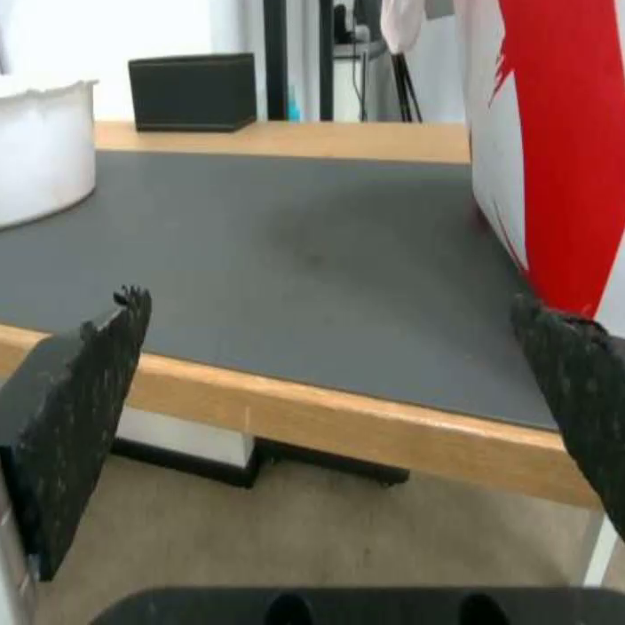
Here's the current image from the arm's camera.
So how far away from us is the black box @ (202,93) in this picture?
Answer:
Around 75 cm.
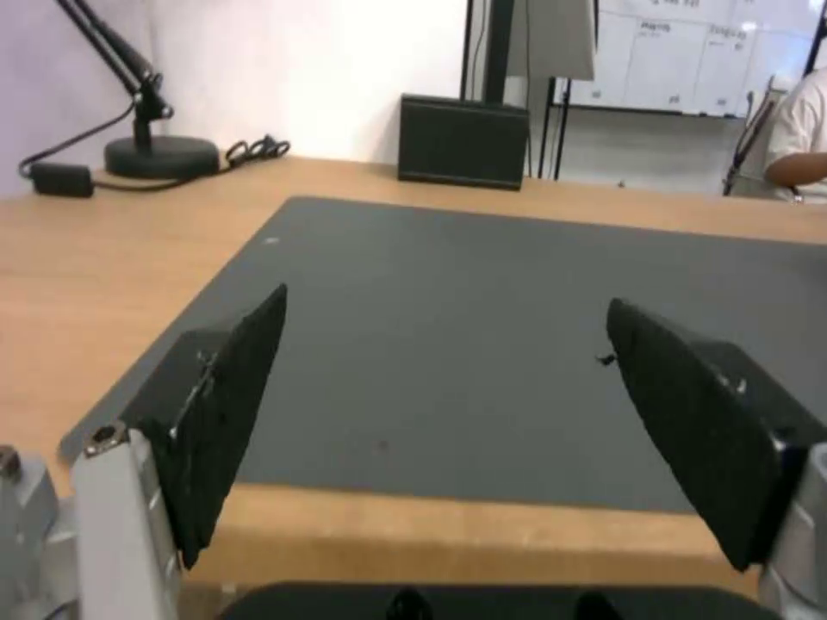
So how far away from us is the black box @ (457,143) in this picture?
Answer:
Around 65 cm.
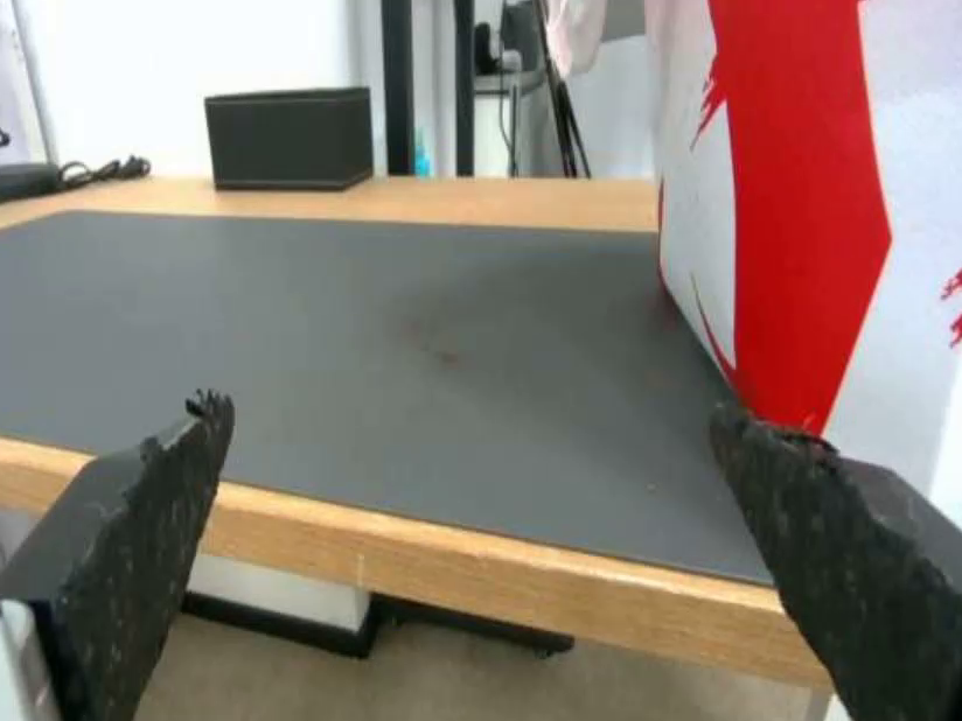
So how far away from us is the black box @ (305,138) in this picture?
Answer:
Around 75 cm.
